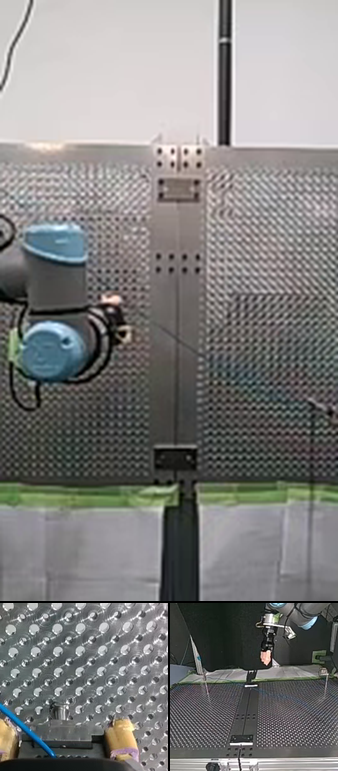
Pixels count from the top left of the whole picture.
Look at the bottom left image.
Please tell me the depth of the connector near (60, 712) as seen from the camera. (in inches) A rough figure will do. I'd estimate 10 in.
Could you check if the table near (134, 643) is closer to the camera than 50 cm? Yes
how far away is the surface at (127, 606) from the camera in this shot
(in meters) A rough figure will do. I'd say 0.22 m.
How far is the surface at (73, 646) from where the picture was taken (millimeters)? That's 234 mm.
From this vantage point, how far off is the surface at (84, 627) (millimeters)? The depth is 228 mm.
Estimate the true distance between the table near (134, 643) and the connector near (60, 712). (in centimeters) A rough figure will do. Approximately 9 cm.
